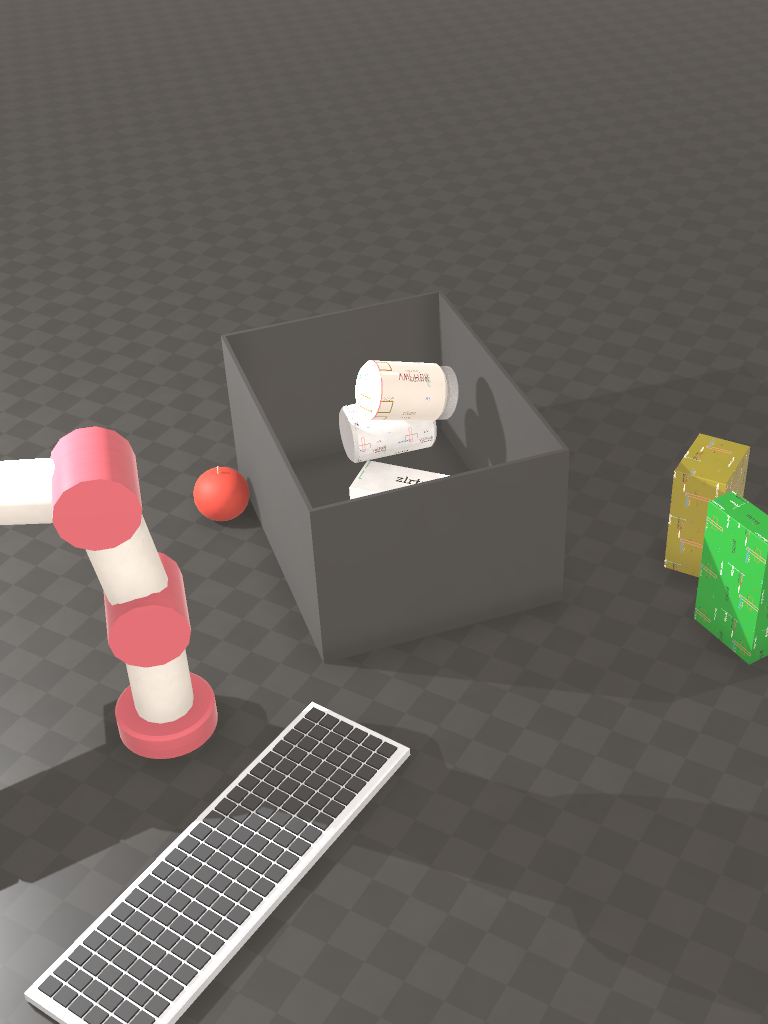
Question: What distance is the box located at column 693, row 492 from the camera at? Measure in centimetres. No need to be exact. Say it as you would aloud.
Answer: One hundred sixty-one centimetres.

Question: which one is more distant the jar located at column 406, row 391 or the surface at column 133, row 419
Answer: The surface at column 133, row 419.

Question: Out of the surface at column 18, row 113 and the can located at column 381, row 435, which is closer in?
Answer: The can located at column 381, row 435.

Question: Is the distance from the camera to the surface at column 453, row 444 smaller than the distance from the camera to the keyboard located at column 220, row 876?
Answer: No.

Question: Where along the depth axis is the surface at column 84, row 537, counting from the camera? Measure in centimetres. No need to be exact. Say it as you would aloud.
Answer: One hundred twenty-nine centimetres.

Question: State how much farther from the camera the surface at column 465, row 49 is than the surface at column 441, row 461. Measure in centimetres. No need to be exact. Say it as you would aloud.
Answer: One hundred thirty-one centimetres.

